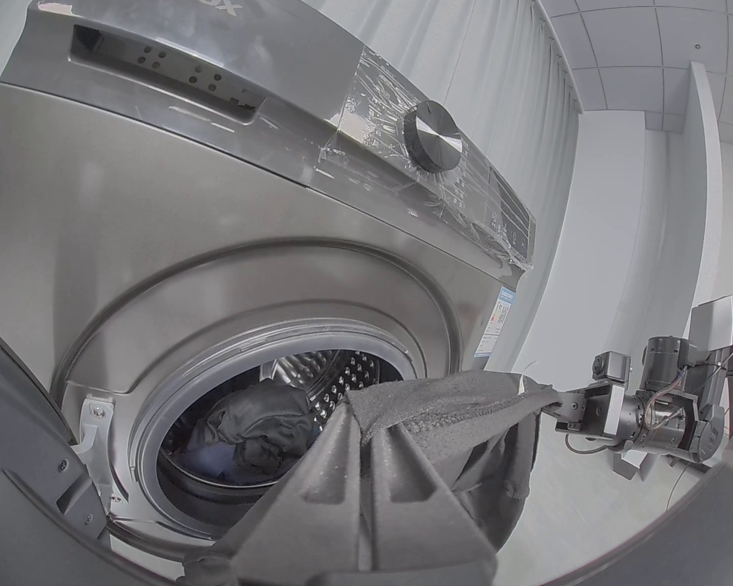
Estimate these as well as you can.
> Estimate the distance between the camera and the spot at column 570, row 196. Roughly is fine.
around 2057 mm
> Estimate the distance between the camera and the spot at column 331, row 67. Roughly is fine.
around 129 mm
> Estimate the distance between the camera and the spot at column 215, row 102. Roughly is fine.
around 105 mm
